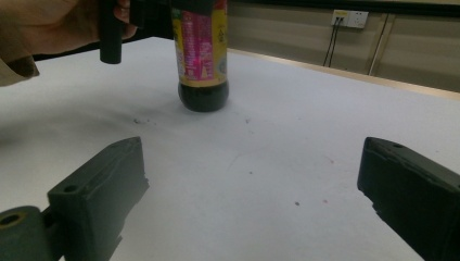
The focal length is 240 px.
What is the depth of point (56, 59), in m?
0.489
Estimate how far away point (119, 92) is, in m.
0.346
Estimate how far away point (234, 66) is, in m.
0.444
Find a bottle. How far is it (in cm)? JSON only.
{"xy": [200, 56], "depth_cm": 25.3}
